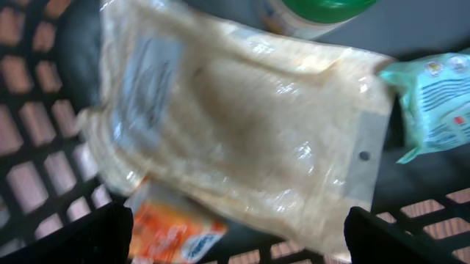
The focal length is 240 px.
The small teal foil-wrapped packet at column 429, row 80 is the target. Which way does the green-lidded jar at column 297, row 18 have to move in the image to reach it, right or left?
right
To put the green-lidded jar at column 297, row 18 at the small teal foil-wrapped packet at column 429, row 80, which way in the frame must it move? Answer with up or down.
down
